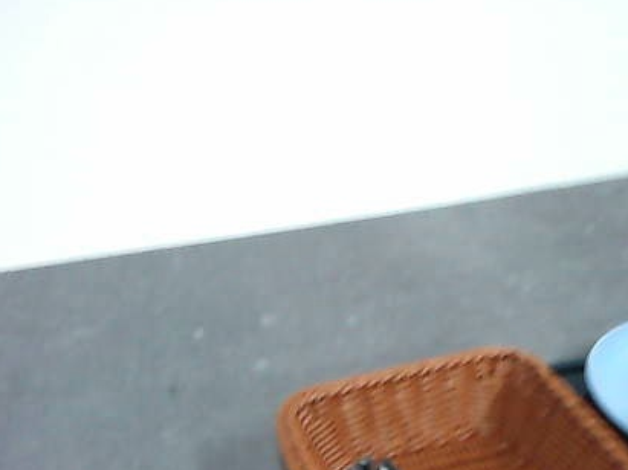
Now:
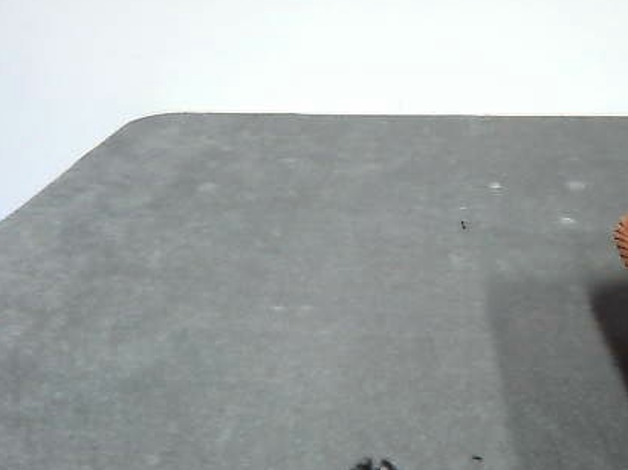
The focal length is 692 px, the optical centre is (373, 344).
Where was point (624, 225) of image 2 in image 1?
[286, 406]
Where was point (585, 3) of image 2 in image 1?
[248, 145]
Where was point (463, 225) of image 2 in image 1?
[173, 390]
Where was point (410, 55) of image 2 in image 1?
[99, 207]
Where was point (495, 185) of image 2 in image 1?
[199, 334]
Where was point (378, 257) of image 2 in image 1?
[97, 448]
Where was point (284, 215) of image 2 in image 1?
[0, 417]
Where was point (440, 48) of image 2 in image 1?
[127, 196]
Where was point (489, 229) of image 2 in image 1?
[196, 391]
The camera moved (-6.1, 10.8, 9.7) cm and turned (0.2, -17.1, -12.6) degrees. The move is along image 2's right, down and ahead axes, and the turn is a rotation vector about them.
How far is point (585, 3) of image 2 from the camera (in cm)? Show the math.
In image 1: (248, 145)
Lens distortion: small
Corrected for the turn = (248, 145) rotated by (-0.2, 17.1, 12.6) degrees = (501, 148)
Parallax in y = 148 - 3 = 145 px
Pixels from centre = 148 - 344 = -196 px
Depth = (focal length * move down - pixels from centre * move ahead) / parallax = (692 * 10.8 - (-196) * 9.7) / 145 = (7473.6 - (-1901.2)) / 145 = 9374.8 / 145 = 64.7 cm
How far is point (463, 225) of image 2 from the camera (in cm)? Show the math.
In image 1: (173, 390)
Lens distortion: small
Corrected for the turn = (173, 390) rotated by (-0.2, 17.1, 12.6) degrees = (378, 370)
Parallax in y = 370 - 225 = 145 px
Pixels from centre = 370 - 344 = 26 px
Depth = (focal length * move down - pixels from centre * move ahead) / parallax = (692 * 10.8 - 26 * 9.7) / 145 = (7473.6 - 252.2) / 145 = 7221.4 / 145 = 49.8 cm
